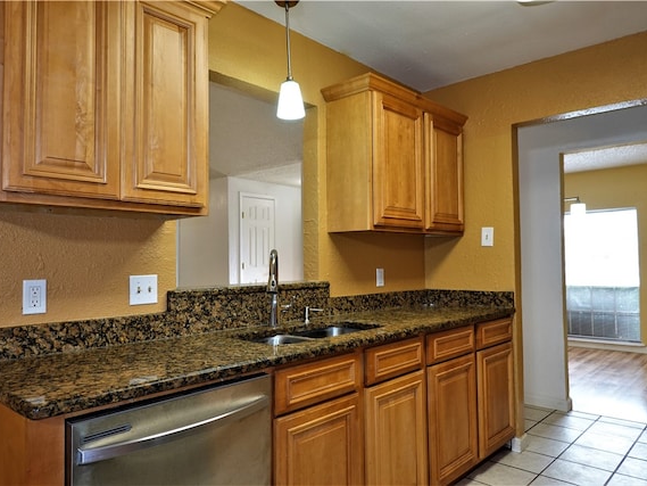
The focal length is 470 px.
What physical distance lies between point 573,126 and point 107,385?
384 cm

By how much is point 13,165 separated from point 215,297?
99 cm

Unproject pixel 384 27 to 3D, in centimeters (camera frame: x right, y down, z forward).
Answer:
(32, -113, 248)

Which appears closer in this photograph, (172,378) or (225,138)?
(172,378)

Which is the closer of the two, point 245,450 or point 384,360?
point 245,450

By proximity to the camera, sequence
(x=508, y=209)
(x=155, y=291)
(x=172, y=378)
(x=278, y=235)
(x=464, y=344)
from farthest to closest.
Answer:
(x=278, y=235)
(x=508, y=209)
(x=464, y=344)
(x=155, y=291)
(x=172, y=378)

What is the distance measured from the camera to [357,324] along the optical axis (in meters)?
2.39

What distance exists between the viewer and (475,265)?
3.16 meters

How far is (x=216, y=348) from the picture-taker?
5.52ft

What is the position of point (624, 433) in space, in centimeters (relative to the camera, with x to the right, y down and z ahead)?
(202, 128, 318)

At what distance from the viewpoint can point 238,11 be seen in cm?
223

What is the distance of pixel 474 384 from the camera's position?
2.61 meters

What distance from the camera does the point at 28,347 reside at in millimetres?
1537

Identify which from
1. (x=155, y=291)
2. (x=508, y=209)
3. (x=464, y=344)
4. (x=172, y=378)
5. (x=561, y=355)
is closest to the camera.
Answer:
(x=172, y=378)

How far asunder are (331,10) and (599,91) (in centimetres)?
162

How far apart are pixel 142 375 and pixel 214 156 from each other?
3.78 m

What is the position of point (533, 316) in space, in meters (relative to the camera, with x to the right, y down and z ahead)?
(1.75, 0.61, 3.94)

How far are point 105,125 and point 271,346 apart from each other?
919mm

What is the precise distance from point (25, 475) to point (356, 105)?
6.90 ft

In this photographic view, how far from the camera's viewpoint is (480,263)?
3.14m

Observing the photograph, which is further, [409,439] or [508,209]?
[508,209]

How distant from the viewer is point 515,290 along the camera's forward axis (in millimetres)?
2993

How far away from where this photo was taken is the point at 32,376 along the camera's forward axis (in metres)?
1.29
